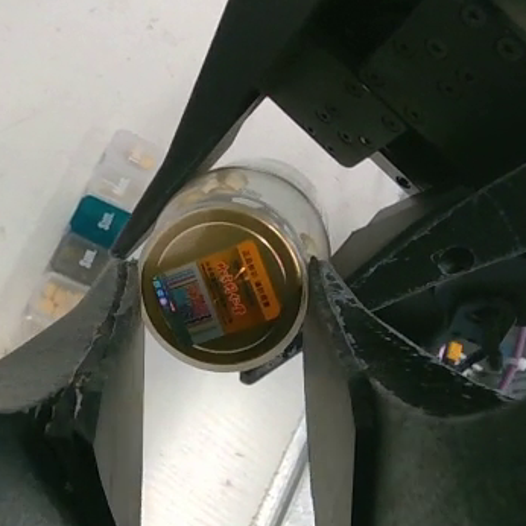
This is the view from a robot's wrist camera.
From the jaws, how far left or right is the containers @ (95, 228)? A rough figure will do. Answer: Looks like 88mm to the left.
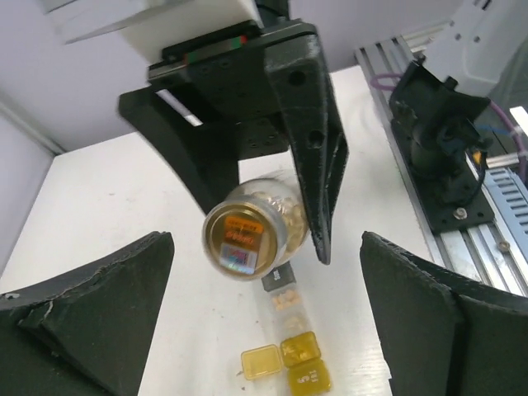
From the jaws, how far left or right is the containers @ (290, 339)? A rough figure will do. Answer: Looks like 28mm to the right.
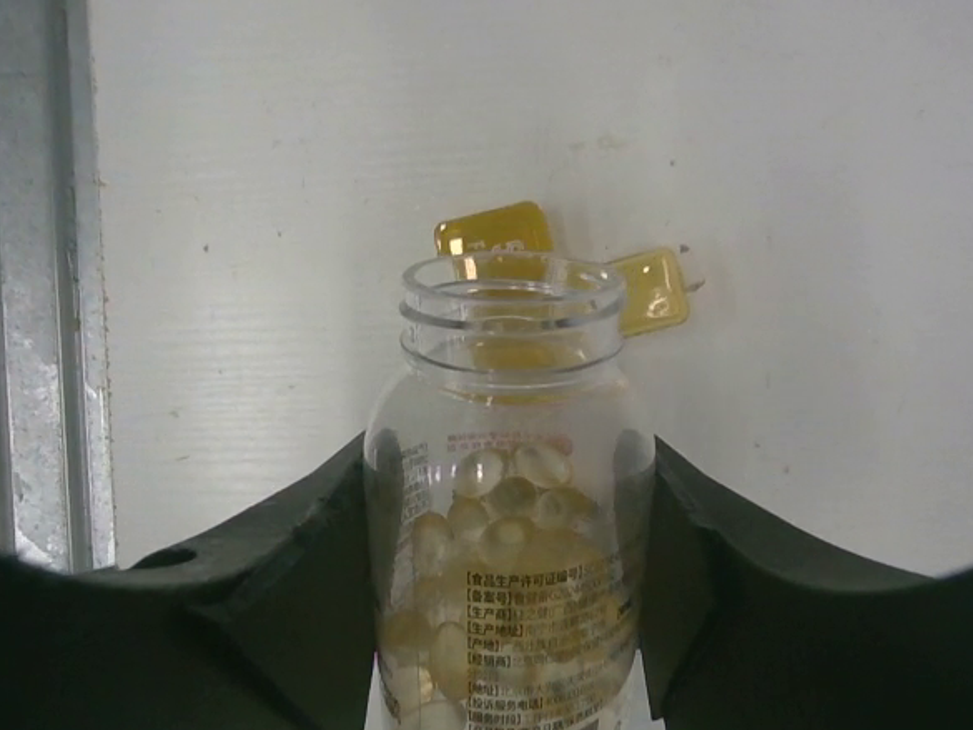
From the jaws, how far left or right is the yellow box @ (489, 236)? A rough figure will do. Answer: Looks like 8mm to the left.
